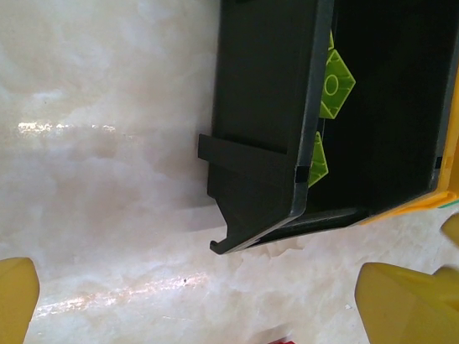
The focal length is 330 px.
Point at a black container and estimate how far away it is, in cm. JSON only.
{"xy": [394, 9], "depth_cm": 20.4}
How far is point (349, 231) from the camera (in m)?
0.293
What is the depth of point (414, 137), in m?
0.196
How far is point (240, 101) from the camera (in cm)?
17.2
